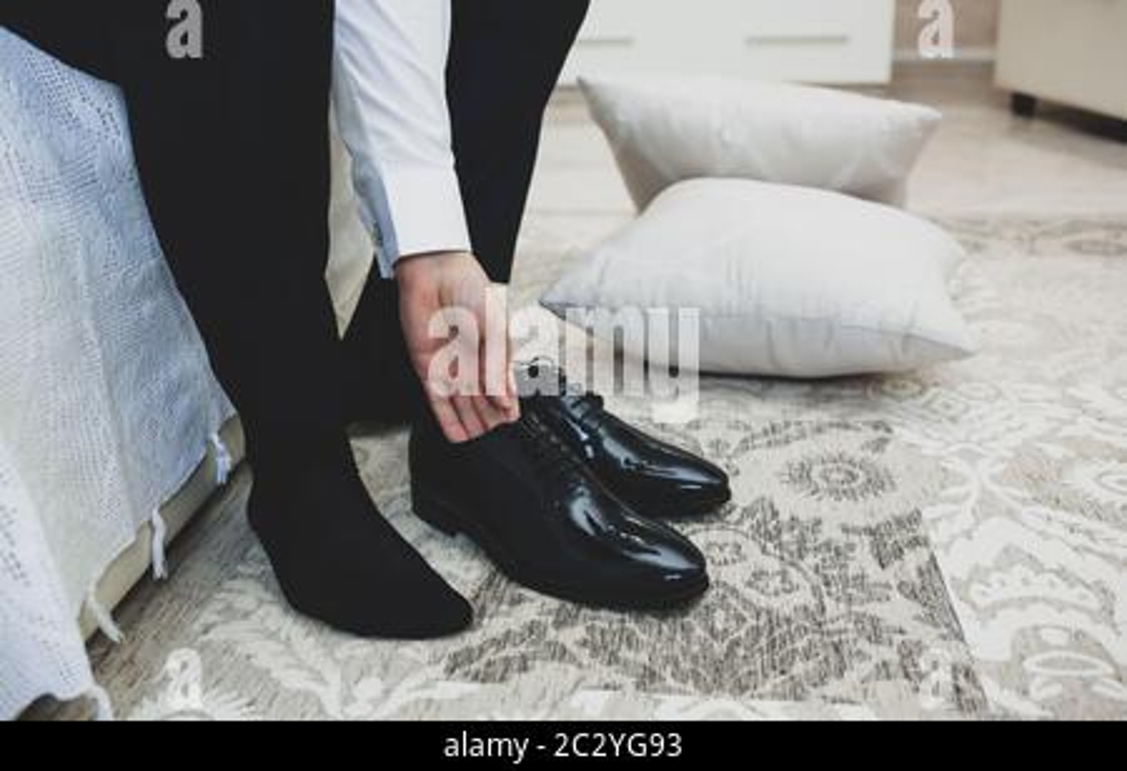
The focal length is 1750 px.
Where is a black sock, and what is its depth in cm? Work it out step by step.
Location: (349, 556)
Endpoints: (256, 474), (449, 634)
Apparent size = √((449 − 256)² + (634 − 474)²) = 251 px
Actual size ≈ 22.7 cm
Distance = focal length × actual size / apparent size = 1750 × 22.7 / 251 = 158.3 cm
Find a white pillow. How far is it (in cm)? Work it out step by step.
Location: (780, 281)
Endpoints: (559, 281), (950, 301)
Apparent size = √((950 − 559)² + (301 − 281)²) = 392 px
Actual size ≈ 46.6 cm
Distance = focal length × actual size / apparent size = 1750 × 46.6 / 392 = 208.0 cm
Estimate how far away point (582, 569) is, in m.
1.63
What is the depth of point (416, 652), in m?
1.56
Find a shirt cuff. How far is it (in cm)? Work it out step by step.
Location: (416, 214)
Endpoints: (374, 234), (459, 196)
Apparent size = √((459 − 374)² + (234 − 196)²) = 93 px
Actual size ≈ 7.9 cm
Distance = focal length × actual size / apparent size = 1750 × 7.9 / 93 = 148.7 cm
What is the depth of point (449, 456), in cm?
172.3
